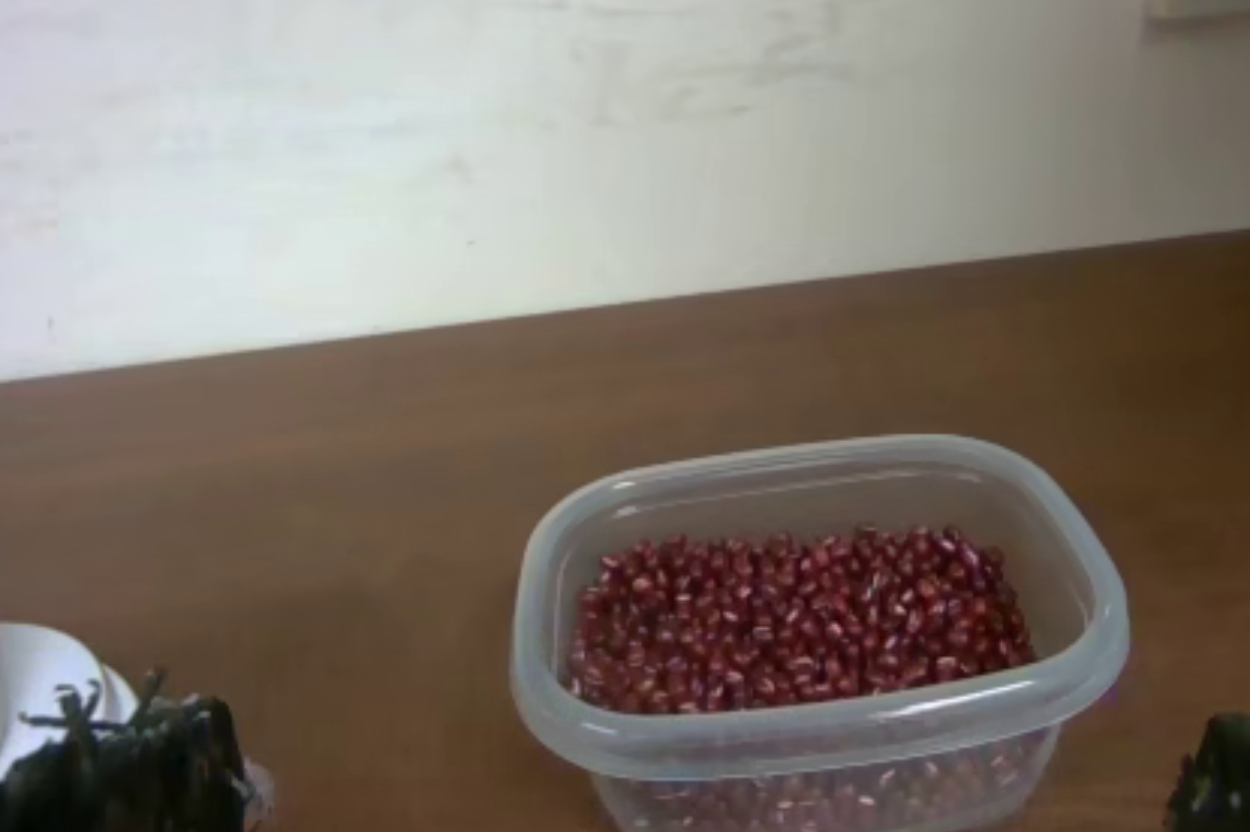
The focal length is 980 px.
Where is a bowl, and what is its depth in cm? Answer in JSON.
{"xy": [709, 779], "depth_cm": 22.4}
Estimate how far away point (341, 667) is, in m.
0.358
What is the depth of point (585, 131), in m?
0.575
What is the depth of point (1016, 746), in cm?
25.0
